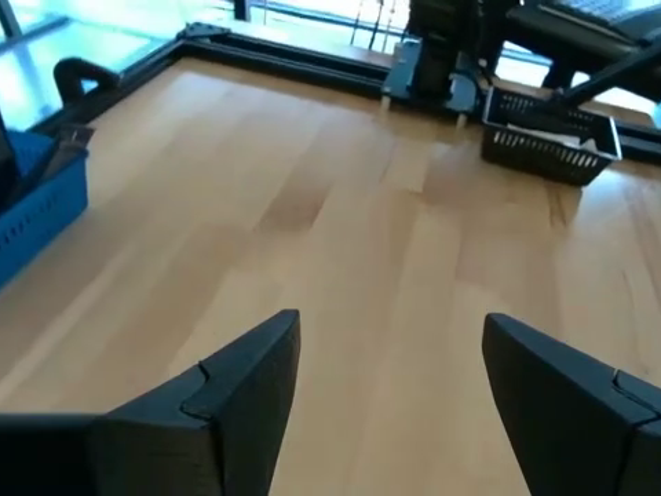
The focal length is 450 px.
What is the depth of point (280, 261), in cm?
38.6
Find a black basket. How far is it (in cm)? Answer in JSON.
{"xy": [515, 149], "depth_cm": 51.7}
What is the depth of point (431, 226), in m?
0.445
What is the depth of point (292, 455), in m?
0.272
